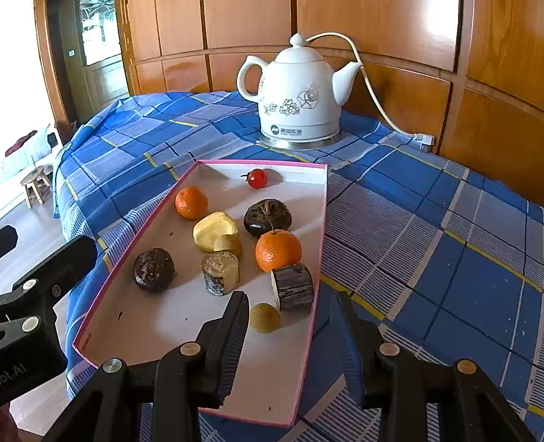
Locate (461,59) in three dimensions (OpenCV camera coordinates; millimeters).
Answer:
(328, -292, 318)

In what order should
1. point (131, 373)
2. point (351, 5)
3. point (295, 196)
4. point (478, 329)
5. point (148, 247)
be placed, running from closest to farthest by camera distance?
point (131, 373)
point (478, 329)
point (148, 247)
point (295, 196)
point (351, 5)

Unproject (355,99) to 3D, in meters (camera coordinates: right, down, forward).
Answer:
(0.181, -0.269, 0.525)

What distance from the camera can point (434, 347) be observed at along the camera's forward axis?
0.582 ft

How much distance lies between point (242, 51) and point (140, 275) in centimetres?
70.0

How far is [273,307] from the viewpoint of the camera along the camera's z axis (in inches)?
7.83

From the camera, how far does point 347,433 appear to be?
13.5cm

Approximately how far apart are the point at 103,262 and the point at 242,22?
2.304 feet

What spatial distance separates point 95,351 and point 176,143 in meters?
0.41

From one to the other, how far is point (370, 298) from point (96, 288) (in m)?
0.27

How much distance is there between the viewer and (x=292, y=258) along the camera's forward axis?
0.749 feet

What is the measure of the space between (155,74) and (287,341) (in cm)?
133.1

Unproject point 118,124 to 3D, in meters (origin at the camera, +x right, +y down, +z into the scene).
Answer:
(-0.496, -0.308, 0.715)

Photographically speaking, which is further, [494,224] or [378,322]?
[494,224]

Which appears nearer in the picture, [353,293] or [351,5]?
[353,293]

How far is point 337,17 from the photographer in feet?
1.41

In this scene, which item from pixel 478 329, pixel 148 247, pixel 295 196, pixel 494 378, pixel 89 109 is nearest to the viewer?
pixel 494 378

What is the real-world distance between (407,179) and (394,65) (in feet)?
0.83

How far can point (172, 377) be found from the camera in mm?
62

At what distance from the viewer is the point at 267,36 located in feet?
1.90

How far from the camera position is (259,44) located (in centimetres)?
61.0

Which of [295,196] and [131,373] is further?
[295,196]

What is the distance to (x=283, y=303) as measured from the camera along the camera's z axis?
197 millimetres
